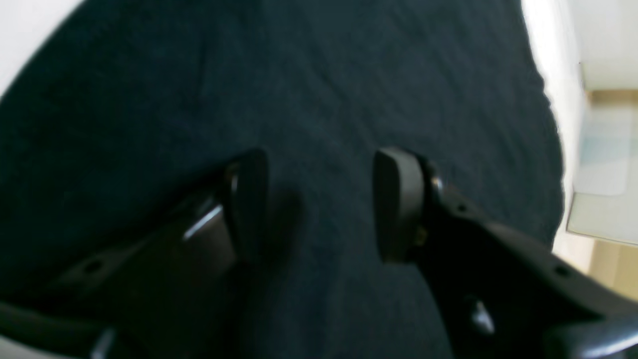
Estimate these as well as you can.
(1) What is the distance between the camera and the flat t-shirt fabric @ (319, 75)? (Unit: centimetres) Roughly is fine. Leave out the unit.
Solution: 14
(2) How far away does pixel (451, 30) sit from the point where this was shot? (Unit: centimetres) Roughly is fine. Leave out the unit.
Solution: 22
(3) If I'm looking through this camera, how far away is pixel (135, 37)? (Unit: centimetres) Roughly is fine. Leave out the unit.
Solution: 10
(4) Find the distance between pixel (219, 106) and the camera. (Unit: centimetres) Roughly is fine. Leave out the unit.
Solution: 11
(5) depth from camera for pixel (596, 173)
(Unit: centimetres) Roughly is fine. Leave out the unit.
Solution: 66
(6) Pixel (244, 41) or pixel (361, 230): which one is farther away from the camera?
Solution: pixel (361, 230)
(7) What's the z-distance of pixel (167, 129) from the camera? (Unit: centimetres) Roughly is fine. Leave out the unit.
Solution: 10
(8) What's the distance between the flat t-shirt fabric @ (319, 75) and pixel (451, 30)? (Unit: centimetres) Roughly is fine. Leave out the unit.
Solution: 14
